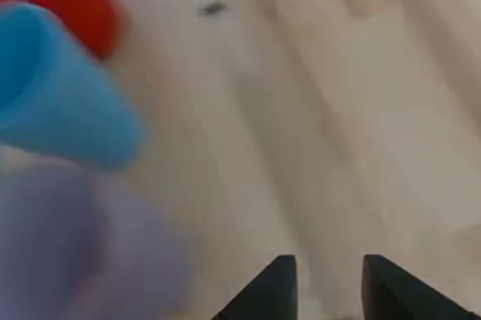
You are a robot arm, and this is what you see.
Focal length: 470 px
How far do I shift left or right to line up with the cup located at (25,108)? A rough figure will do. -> Left: 0.15 m
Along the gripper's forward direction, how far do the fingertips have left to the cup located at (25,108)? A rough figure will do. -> 0.15 m
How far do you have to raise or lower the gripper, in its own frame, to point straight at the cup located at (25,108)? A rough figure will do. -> Up: 0.01 m
